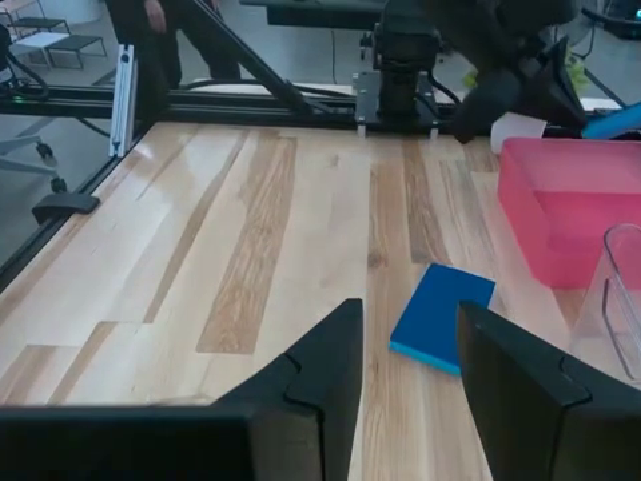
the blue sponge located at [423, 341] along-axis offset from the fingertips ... 0.201 meters
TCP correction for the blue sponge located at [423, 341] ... Right 0.033 meters; down 0.141 meters
